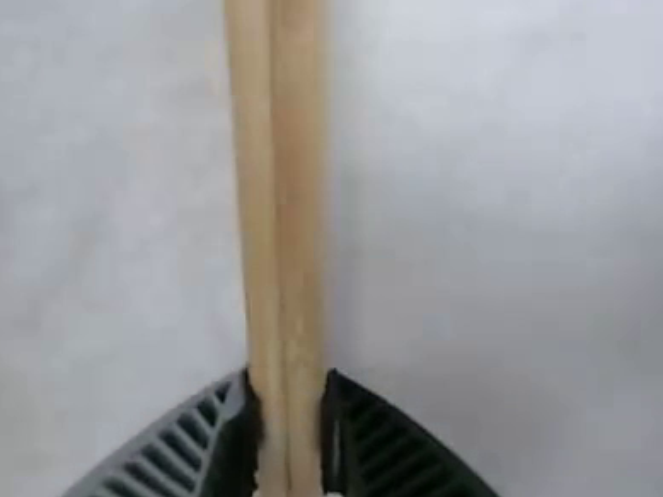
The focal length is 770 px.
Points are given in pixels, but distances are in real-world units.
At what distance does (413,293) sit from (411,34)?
0.046 m

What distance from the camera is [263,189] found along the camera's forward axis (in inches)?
4.39

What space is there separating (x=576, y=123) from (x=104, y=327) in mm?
83

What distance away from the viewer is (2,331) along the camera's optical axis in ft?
0.425

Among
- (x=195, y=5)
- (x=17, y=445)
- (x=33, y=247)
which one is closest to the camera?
(x=195, y=5)

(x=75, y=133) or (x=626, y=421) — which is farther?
(x=626, y=421)

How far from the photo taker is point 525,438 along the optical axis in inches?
6.06

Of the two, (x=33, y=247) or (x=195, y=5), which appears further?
(x=33, y=247)

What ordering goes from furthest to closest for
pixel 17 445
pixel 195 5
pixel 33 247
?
pixel 17 445
pixel 33 247
pixel 195 5

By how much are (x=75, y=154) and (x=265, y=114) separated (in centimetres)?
2.9

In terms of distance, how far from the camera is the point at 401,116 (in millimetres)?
111

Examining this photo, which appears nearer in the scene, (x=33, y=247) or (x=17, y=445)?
(x=33, y=247)

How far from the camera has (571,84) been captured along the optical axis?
109 mm

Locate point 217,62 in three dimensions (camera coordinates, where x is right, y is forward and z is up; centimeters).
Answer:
(-1.5, 10.1, 2.4)

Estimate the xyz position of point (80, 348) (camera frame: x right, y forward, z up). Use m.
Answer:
(-0.044, 0.133, -0.017)

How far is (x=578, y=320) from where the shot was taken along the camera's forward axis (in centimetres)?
13.6

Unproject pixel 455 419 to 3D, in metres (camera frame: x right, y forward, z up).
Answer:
(0.024, 0.150, -0.033)

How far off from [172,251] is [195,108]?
0.026m

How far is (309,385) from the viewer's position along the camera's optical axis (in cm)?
13.3

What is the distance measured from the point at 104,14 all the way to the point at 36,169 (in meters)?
0.026

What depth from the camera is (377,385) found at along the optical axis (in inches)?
5.66

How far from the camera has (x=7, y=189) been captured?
0.372ft

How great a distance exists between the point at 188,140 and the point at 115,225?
19 mm
